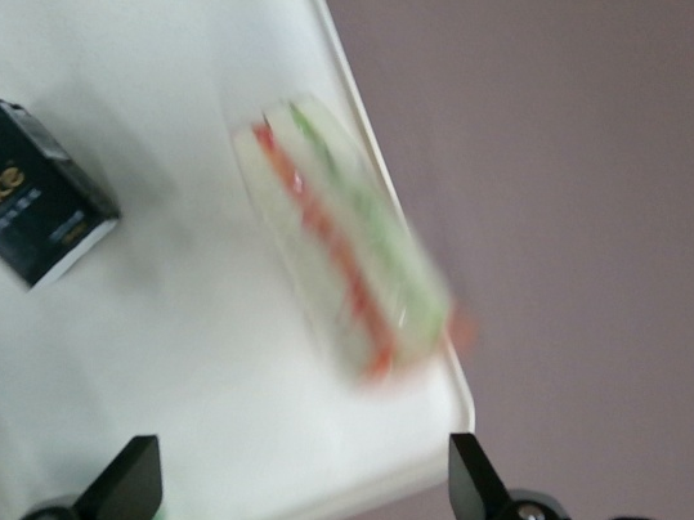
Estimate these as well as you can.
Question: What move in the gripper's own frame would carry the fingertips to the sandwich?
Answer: Right 0.011 metres; up 0.046 metres; forward 0.111 metres

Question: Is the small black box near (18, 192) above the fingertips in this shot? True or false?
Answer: True

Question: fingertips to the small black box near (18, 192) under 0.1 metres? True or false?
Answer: False

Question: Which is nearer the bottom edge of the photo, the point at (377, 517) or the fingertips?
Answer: The point at (377, 517)

